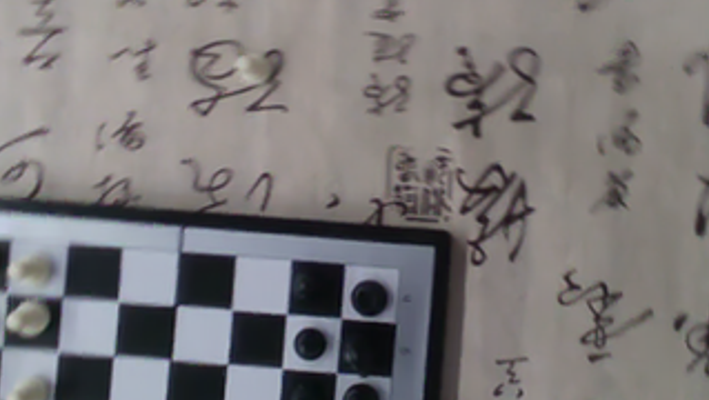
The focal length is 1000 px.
Question: Please tell me the depth of the surface at column 41, row 110 as seen from the camera. I need it in cm.
Answer: roughly 43.4 cm

Question: Say the depth of the surface at column 361, row 374. I need it in cm.
Answer: roughly 40.5 cm

Question: How far back from the lens is the surface at column 32, row 205? I need it in cm.
Answer: roughly 42.0 cm

Question: In this picture, how far from the camera is the surface at column 694, row 136? I need it in cm.
Answer: roughly 41.8 cm

